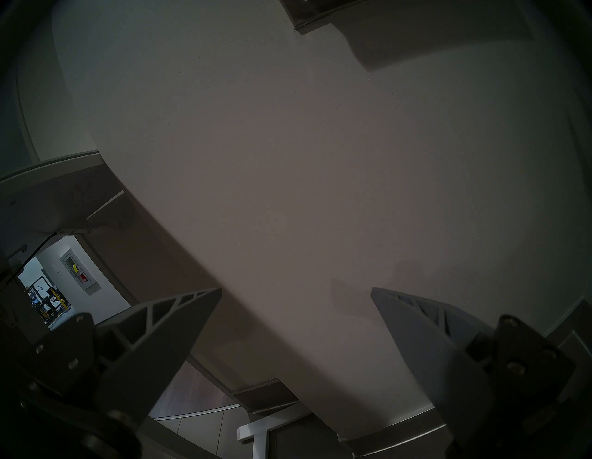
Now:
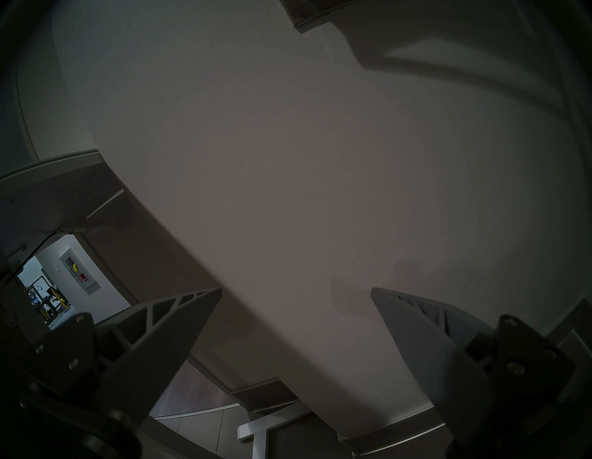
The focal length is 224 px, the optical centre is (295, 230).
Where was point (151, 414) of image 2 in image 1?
[151, 414]
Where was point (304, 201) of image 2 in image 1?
[305, 202]
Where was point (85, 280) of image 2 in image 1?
[85, 280]
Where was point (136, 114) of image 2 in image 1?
[136, 116]
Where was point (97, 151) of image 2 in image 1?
[98, 152]
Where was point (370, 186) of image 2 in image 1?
[371, 187]
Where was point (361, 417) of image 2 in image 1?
[361, 418]
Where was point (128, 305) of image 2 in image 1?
[128, 306]
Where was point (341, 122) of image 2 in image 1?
[341, 123]
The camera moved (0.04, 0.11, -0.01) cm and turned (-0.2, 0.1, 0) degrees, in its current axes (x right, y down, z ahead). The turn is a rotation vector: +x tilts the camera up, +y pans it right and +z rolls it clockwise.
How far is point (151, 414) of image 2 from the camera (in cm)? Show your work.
Match in image 1: (151, 414)
Lens distortion: too large to triangulate
Depth ≈ 110.3 cm
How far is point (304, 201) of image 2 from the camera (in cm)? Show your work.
Match in image 1: (305, 202)
Lens distortion: small
With the camera's turn undone = (305, 202) rotated by (0.2, -0.1, 0) degrees = (305, 201)
Parallax in x = 305 − 304 = 1 px, too small to triangulate
Depth ≈ 28.6 cm
